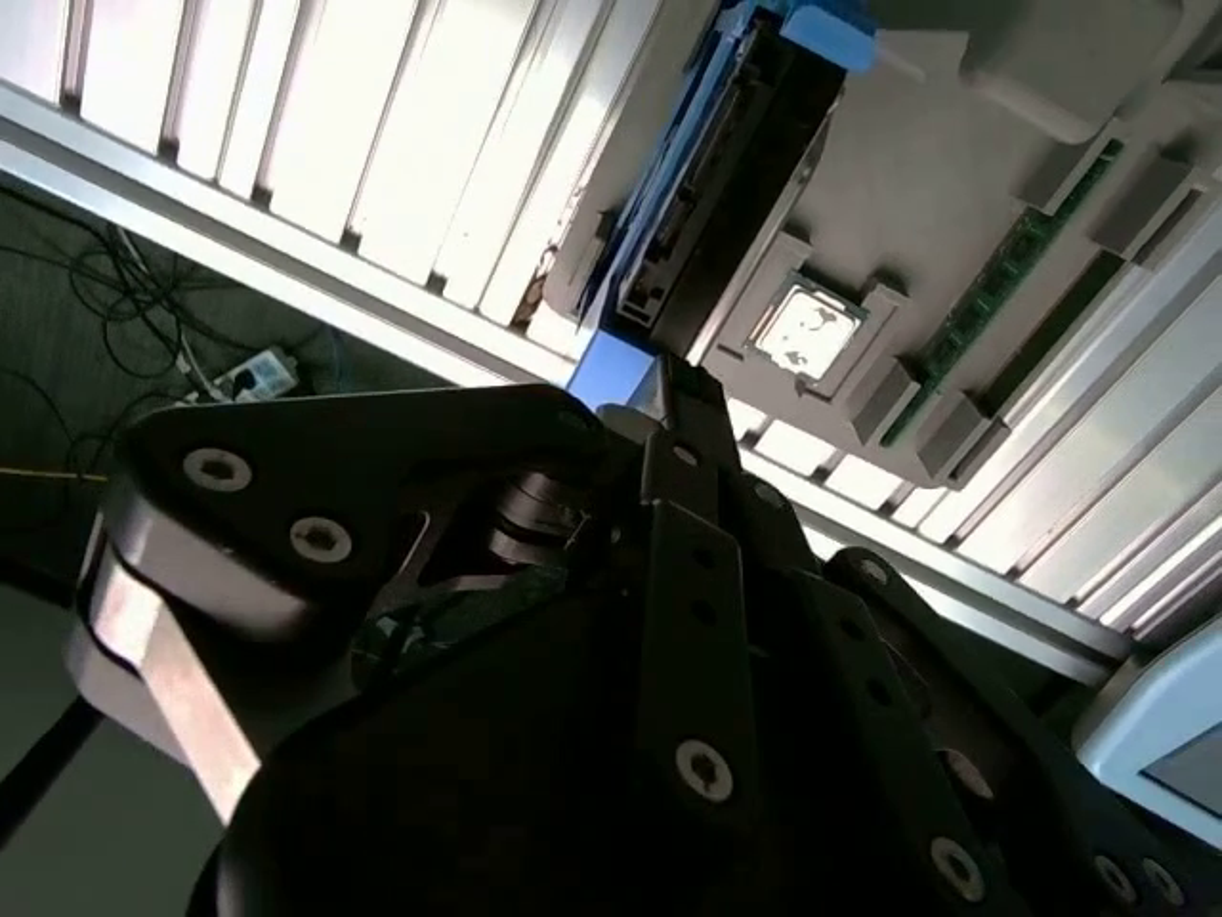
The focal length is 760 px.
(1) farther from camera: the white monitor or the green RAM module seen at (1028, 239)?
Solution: the white monitor
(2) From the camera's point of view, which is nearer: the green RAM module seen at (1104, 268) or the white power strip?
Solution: the green RAM module
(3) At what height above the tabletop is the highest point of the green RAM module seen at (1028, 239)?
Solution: 30 mm
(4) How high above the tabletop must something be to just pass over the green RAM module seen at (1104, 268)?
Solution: 21 mm
